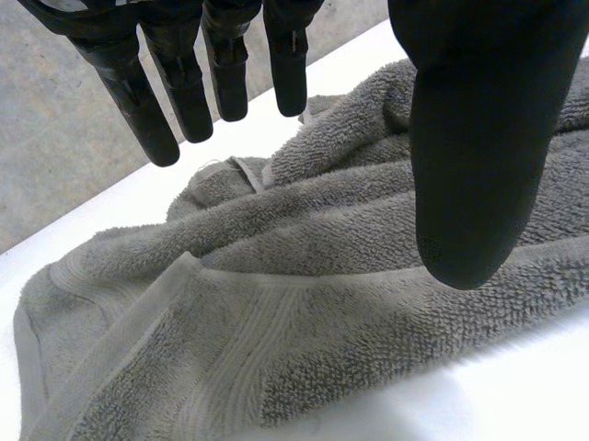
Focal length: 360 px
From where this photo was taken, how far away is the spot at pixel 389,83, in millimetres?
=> 238 millimetres
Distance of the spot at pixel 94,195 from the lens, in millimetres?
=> 603 millimetres
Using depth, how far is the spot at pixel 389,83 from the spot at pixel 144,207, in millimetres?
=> 361 millimetres
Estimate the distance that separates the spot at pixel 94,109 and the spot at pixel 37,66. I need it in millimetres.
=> 87 millimetres
